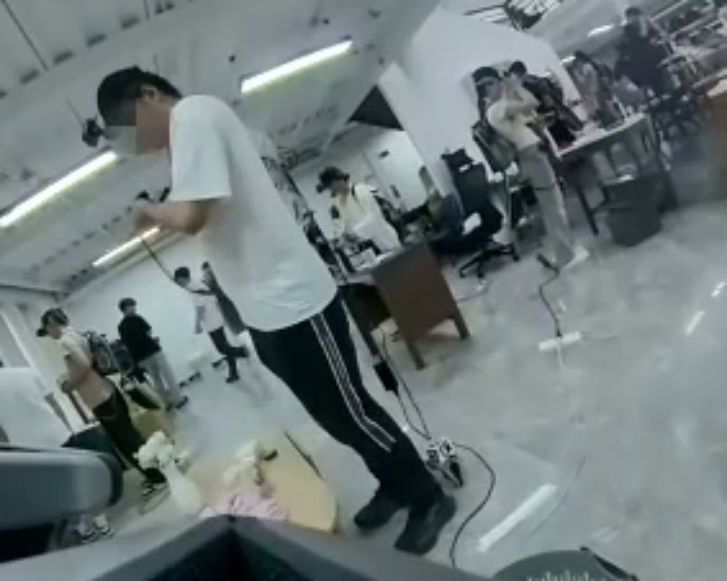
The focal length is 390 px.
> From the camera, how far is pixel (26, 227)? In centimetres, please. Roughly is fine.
303
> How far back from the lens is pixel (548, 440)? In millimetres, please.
1494
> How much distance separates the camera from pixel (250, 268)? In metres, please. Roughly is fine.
1.04
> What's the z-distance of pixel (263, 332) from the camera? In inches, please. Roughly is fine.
43
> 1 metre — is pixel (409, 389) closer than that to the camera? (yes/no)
no
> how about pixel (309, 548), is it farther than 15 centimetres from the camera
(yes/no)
no
